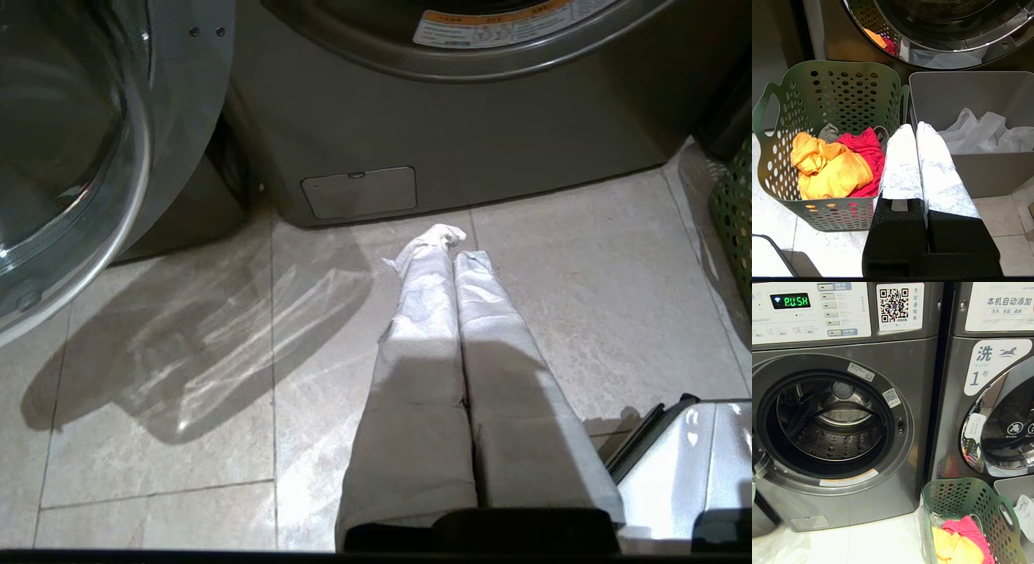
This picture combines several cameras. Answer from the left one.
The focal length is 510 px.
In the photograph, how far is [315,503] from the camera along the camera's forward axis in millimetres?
676

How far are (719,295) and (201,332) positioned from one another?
2.554ft

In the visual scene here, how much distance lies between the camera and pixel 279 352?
2.521 feet

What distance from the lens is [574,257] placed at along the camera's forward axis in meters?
0.772

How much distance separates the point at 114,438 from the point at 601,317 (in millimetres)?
728

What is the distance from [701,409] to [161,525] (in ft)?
2.187

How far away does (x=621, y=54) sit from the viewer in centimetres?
57.3

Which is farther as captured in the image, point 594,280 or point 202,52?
point 594,280

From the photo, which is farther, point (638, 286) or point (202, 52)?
point (638, 286)

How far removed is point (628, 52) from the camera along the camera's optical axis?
57.3cm

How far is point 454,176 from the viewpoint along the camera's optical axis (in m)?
0.737

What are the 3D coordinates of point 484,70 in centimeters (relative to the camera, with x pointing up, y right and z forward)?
(23.9, 12.2, 57.1)

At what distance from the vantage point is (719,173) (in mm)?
802

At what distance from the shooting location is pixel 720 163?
806 millimetres

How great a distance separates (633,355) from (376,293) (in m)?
0.384

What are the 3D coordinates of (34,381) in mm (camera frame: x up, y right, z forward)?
(-152, -523, 804)

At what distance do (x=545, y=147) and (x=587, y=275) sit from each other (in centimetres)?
20.5

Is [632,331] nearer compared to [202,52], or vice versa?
[202,52]

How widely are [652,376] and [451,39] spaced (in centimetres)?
51.6

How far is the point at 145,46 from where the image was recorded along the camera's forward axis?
37.9 centimetres

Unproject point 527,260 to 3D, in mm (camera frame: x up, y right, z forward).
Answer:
(35, 234, 780)
